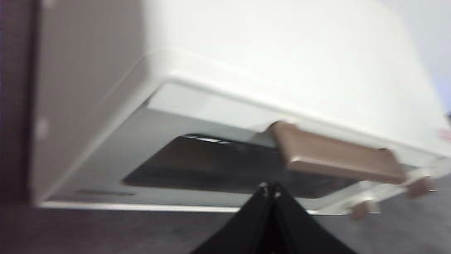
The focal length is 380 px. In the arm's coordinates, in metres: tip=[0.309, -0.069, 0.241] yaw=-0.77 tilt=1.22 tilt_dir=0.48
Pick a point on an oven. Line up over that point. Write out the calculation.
Oven: pixel (249, 27)
Spot straight below the gripper: (232, 235)
Offset right in the image ~ -0.004 m
Offset up in the image ~ 0.120 m
Image right, in the arm's axes = (cos(yaw), sin(yaw)) = (cos(-0.77), sin(-0.77)) = (0.718, -0.696)
Image up, in the arm's axes = (-sin(yaw), cos(yaw)) = (0.696, 0.718)
Move = offset right * image right + offset up * image up = -0.004 * (0.718, -0.696) + 0.120 * (0.696, 0.718) = (0.081, 0.089) m
Target = tip + move = (0.309, -0.069) + (0.081, 0.089) = (0.390, 0.020) m
Distance to move = sqrt(0.081**2 + 0.089**2) = 0.120 m
Lined up before moving (within 0.02 m)? 0.120 >= 0.02, so no
